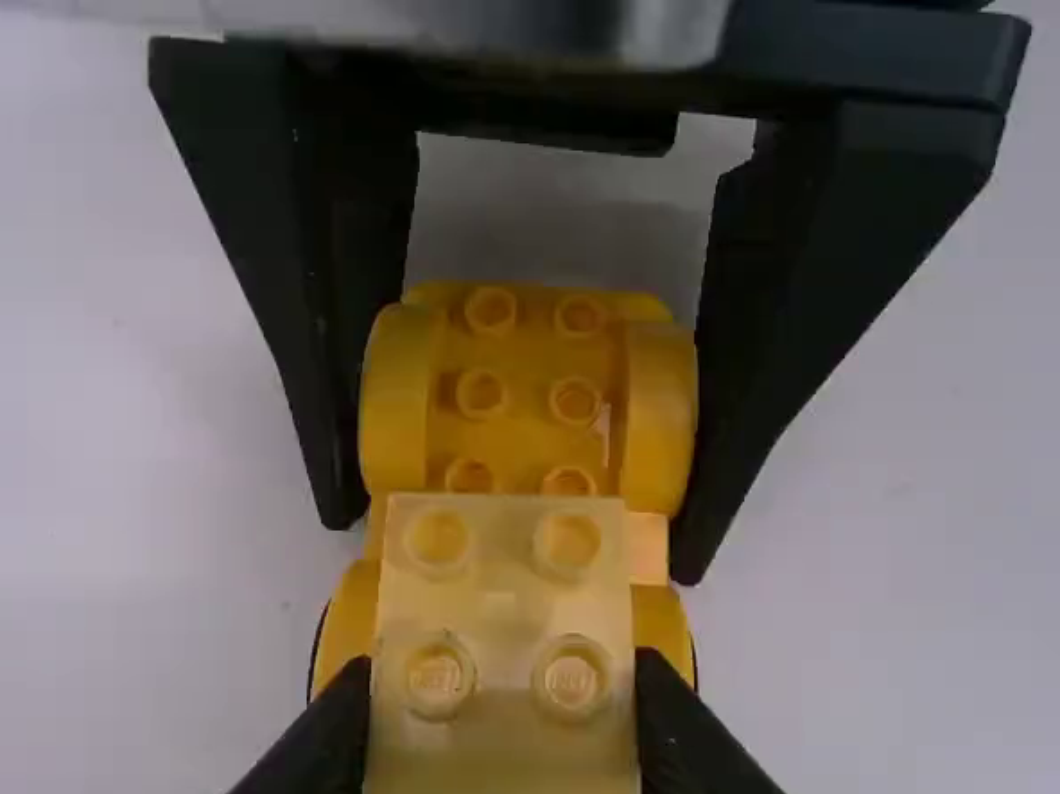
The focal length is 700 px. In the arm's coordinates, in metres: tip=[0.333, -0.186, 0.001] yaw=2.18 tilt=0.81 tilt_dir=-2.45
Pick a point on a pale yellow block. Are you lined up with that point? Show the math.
Pale yellow block: at (503, 773)
Going straight down, the gripper lands at: (505, 690)
Offset right in the image ~ 0.001 m
Offset up in the image ~ -0.009 m
Image right, in the arm's axes = (cos(yaw), sin(yaw)) = (cos(2.18), sin(2.18)) = (-0.572, 0.820)
Image up, in the arm's axes = (-sin(yaw), cos(yaw)) = (-0.820, -0.572)
Move = offset right * image right + offset up * image up = 0.001 * (-0.572, 0.820) + (-0.009) * (-0.820, -0.572) = (0.007, 0.006) m
Goal = tip + move = (0.333, -0.186) + (0.007, 0.006) = (0.340, -0.180) m
Distance to move = sqrt(0.007**2 + 0.006**2) = 0.009 m
Lined up (within 0.02 m)? 0.009 < 0.02, so yes
